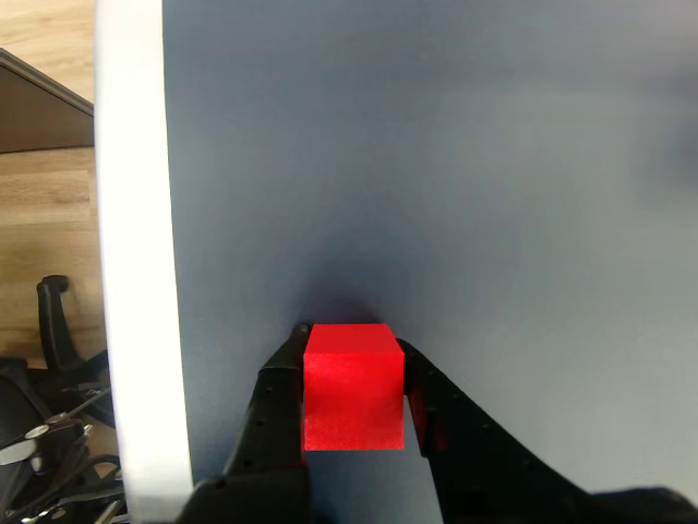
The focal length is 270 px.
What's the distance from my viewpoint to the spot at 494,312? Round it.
about 6 inches
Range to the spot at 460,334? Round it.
about 6 inches
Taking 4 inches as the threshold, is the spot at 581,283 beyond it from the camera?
yep
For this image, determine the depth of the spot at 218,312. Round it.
about 6 inches
